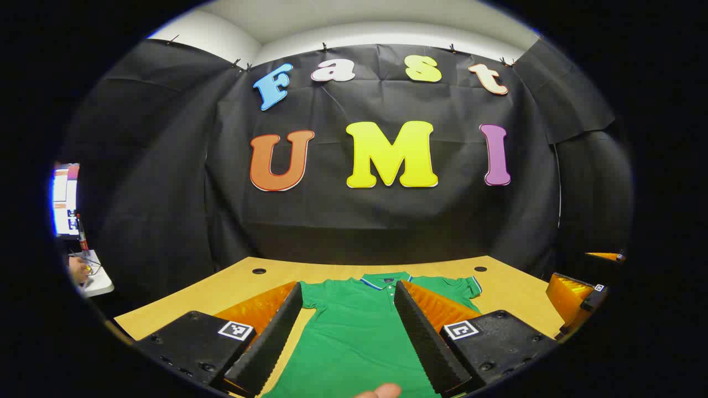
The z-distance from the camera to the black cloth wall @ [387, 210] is 25.5 in.
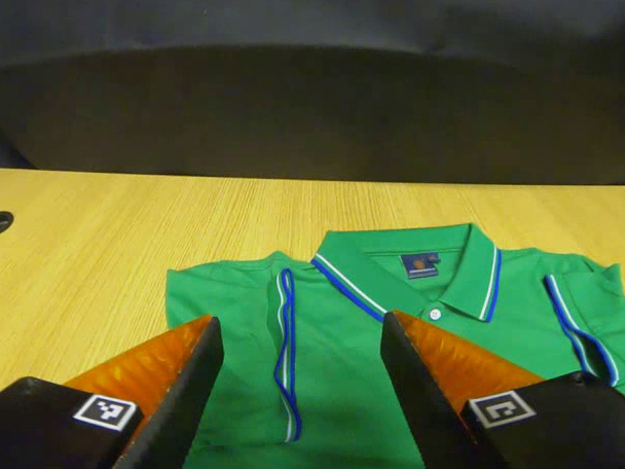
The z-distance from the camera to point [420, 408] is 3.6 in.
